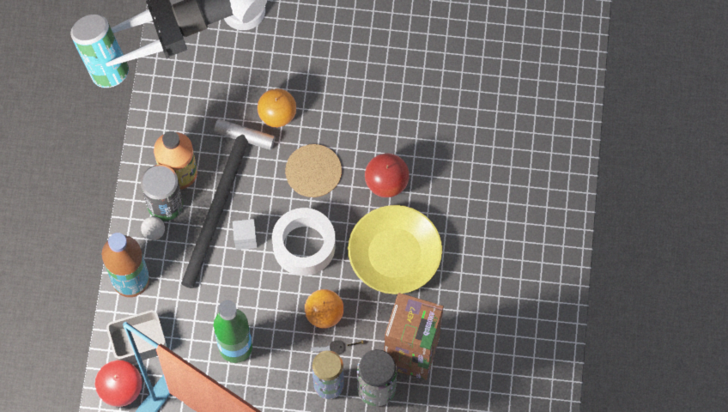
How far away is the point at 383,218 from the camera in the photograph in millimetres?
3545

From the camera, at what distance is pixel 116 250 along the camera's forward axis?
3318 mm

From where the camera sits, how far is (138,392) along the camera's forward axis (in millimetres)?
3403

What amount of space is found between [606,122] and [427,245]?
3.416 ft

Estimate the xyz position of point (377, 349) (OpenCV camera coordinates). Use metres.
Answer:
(0.023, 0.245, 3.328)

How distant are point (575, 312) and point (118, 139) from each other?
135.6 cm

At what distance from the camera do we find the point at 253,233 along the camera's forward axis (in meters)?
3.493

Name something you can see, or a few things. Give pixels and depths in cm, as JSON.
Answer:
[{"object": "bottle", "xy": [177, 156], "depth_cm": 345.9}, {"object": "box", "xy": [413, 335], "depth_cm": 327.0}]

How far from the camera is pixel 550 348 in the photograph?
3.476 metres

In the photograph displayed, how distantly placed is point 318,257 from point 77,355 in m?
0.965

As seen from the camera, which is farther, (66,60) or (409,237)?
(66,60)

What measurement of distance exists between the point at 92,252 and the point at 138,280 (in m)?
0.912

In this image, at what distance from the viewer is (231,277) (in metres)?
3.520

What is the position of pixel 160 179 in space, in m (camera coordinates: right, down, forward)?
(-0.361, -0.046, 3.454)

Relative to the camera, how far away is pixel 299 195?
357.5cm

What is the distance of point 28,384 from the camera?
4225 millimetres

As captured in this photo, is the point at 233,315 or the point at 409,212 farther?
the point at 409,212

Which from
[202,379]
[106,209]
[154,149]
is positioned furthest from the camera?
[106,209]
